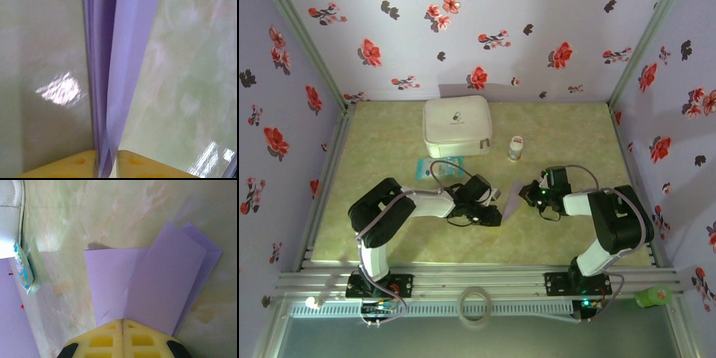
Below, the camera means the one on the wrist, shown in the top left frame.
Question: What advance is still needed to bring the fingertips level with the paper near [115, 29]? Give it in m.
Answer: 0.014

